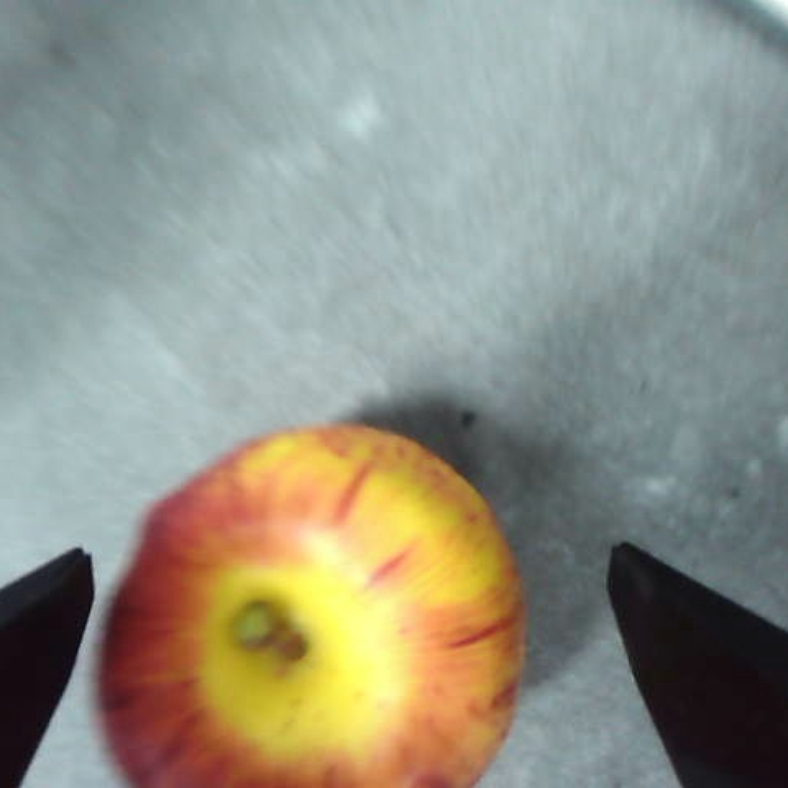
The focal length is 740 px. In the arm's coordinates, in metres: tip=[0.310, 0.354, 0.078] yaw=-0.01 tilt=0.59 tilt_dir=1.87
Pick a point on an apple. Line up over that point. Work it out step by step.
Apple: at (314, 616)
Spot straight below the gripper: (357, 569)
Offset right in the picture ≈ -0.002 m
Offset up in the picture ≈ -0.005 m
Picture right, in the arm's axes = (cos(yaw), sin(yaw)) = (cos(-0.01), sin(-0.01)) = (1.000, -0.010)
Picture up, in the arm's axes = (-sin(yaw), cos(yaw)) = (0.010, 1.000)
Move = offset right × picture right + offset up × picture up = -0.002 × (1.000, -0.010) + (-0.005) × (0.010, 1.000) = (-0.002, -0.005) m
New position = tip + move = (0.310, 0.354) + (-0.002, -0.005) = (0.308, 0.349) m
Length of the move = √((-0.002)² + (-0.005)²) = 0.005 m
Lined up to begin with (within 0.02 m)? 0.005 < 0.02, so yes
